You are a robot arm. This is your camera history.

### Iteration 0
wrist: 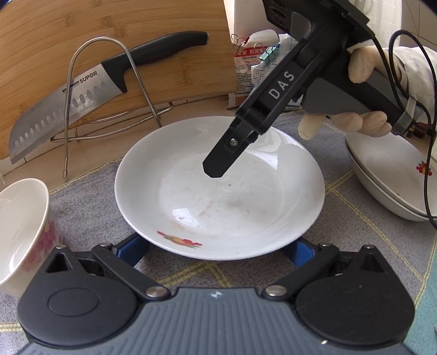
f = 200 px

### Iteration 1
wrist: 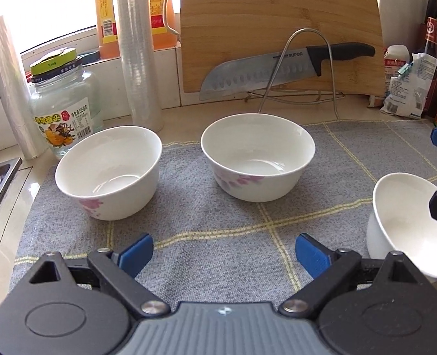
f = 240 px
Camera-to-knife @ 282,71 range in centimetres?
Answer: 31.4
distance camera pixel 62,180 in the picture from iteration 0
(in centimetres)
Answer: 19.9
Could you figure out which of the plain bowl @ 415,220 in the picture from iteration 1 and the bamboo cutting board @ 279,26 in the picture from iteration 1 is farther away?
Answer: bamboo cutting board
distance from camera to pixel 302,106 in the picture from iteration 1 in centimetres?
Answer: 40.0
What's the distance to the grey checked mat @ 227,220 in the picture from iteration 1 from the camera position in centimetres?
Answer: 21.7
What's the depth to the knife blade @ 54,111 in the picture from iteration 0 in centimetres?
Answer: 16.9
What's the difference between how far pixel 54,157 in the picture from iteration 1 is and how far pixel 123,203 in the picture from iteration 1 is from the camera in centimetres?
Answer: 12.4
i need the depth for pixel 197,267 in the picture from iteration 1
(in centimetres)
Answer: 18.0
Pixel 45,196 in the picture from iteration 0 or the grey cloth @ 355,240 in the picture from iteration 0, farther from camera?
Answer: grey cloth @ 355,240 in the picture from iteration 0
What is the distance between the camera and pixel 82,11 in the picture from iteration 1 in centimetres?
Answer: 36.1
